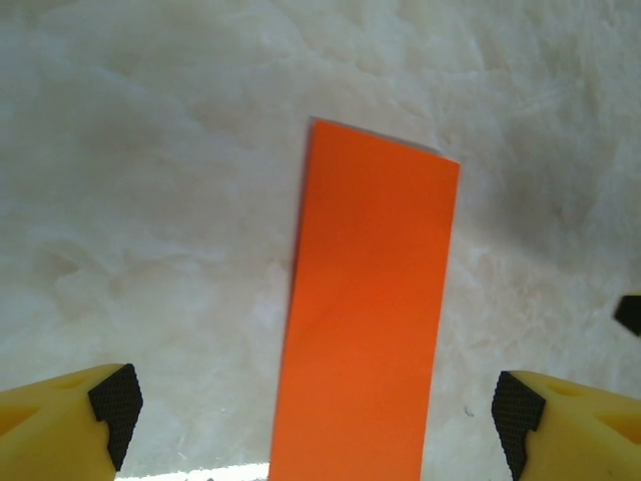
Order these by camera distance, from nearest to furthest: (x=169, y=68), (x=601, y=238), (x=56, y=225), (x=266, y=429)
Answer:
(x=56, y=225), (x=169, y=68), (x=266, y=429), (x=601, y=238)

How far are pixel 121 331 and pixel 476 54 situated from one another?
11.22 inches

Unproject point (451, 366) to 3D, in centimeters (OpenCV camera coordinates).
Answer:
(9.0, 8.0, 25.7)

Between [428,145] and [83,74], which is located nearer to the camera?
[83,74]

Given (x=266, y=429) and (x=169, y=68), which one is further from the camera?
(x=266, y=429)

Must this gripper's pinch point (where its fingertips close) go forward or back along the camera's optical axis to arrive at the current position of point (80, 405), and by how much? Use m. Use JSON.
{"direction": "back", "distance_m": 0.021}

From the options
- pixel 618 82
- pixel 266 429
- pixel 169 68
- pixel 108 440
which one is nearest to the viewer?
pixel 108 440

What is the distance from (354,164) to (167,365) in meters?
0.134

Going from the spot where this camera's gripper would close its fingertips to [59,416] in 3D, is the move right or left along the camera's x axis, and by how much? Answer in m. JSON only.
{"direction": "left", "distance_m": 0.045}

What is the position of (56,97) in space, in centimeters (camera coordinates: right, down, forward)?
(-9.4, -5.3, 14.2)

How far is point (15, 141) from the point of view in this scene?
0.136 meters

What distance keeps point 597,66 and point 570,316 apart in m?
0.250

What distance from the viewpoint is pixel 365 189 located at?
0.706ft

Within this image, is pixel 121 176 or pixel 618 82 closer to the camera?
pixel 121 176

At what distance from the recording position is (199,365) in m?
0.169

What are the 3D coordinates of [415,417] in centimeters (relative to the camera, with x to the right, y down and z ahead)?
(6.1, 10.4, 23.6)

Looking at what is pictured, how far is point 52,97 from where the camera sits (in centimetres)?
14.2

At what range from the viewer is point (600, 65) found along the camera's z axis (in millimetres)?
390

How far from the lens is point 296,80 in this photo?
0.650 feet

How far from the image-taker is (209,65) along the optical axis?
17.4cm

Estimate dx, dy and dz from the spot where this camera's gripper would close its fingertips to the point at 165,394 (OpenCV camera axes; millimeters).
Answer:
(-62, 27, 67)

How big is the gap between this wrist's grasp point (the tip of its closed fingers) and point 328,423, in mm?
124

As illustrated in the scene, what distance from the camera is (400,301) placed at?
225mm

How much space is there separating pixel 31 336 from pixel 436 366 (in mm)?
214

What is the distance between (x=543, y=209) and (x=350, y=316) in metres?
0.216

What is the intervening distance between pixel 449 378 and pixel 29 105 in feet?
0.859

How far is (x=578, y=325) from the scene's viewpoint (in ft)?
1.162
